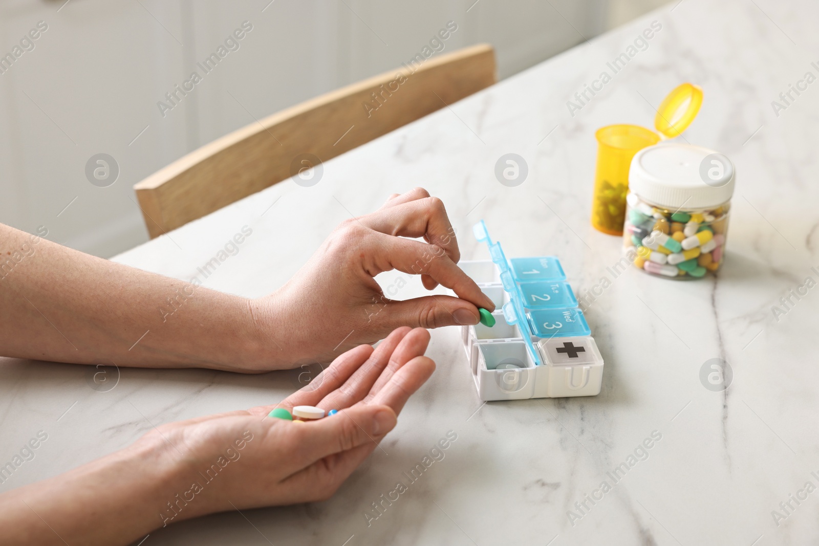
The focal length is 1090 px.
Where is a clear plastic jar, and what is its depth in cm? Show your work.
Location: (677, 210)
Opposite edges: (671, 278), (686, 145)
Size in the image = sqrt((686 - 671)^2 + (278 - 145)^2) = 134 px
True size ≈ 7.6 cm
Distance from the camera = focal length * true size / size in the image = 1090 * 7.6 / 134 = 61.8 cm
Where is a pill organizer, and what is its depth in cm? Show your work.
Location: (529, 330)
Opposite edges: (481, 220), (559, 397)
Size in the image = sqrt((559 - 481)^2 + (397 - 220)^2) = 193 px
True size ≈ 10.0 cm
Distance from the camera = focal length * true size / size in the image = 1090 * 10.0 / 193 = 56.5 cm
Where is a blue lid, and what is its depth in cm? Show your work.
Location: (540, 292)
Opposite edges: (479, 222), (566, 335)
Size in the image = sqrt((566 - 479)^2 + (335 - 222)^2) = 143 px
True size ≈ 7.7 cm
Distance from the camera = focal length * true size / size in the image = 1090 * 7.7 / 143 = 58.7 cm
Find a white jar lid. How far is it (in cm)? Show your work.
Location: (682, 176)
Opposite edges: (629, 171), (734, 181)
Size in the image = sqrt((734 - 629)^2 + (181 - 171)^2) = 105 px
True size ≈ 5.9 cm
Distance from the camera = focal length * true size / size in the image = 1090 * 5.9 / 105 = 61.2 cm
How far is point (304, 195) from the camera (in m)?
0.717
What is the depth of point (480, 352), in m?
0.546
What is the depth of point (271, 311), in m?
0.567
